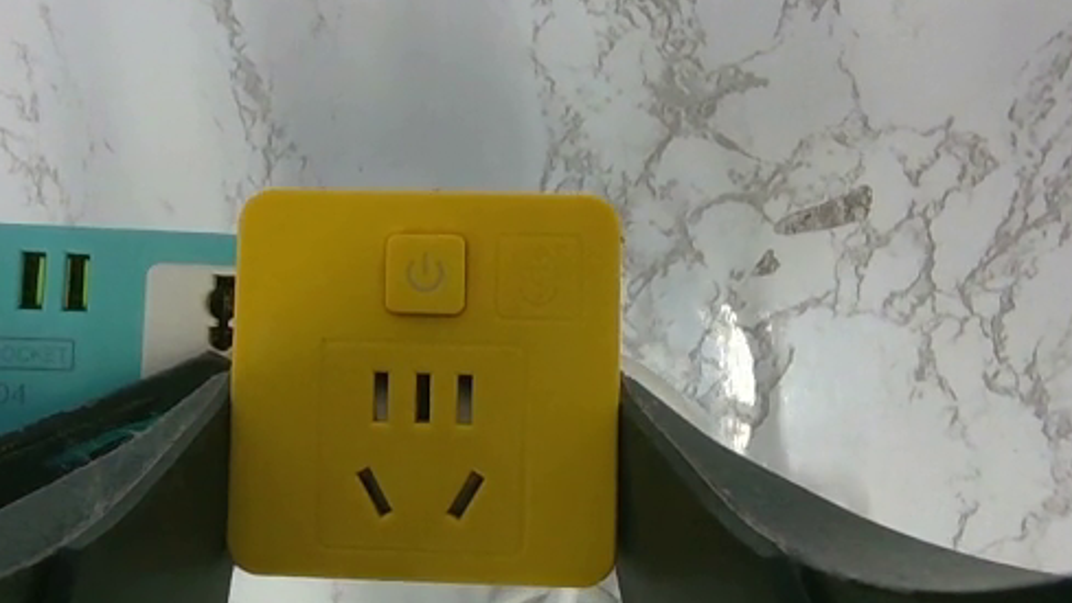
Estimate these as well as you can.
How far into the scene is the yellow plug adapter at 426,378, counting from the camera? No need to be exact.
13 centimeters
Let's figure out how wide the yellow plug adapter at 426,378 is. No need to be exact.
6 centimeters
